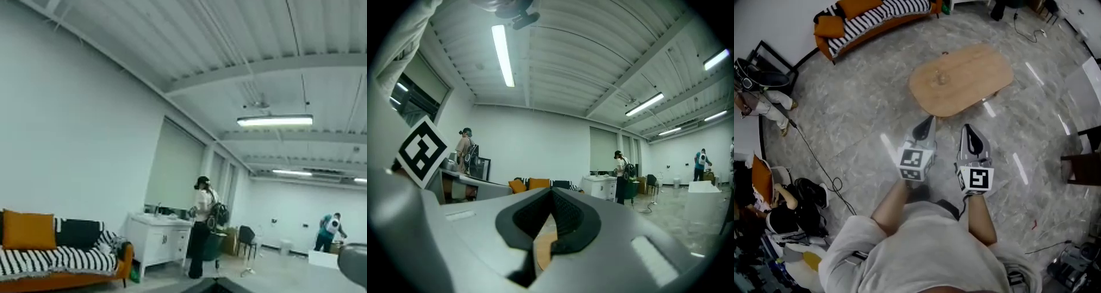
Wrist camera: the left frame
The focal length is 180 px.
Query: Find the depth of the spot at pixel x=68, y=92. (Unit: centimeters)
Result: ~196.6 cm.
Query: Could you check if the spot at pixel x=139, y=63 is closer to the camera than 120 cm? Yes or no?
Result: No.
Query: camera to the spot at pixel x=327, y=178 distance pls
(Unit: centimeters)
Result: ~409.7 cm.
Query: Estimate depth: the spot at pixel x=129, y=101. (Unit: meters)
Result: ~2.617 m.
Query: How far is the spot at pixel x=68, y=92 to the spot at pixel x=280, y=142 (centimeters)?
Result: ~361.1 cm.
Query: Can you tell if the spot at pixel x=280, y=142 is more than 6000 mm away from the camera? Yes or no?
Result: No.
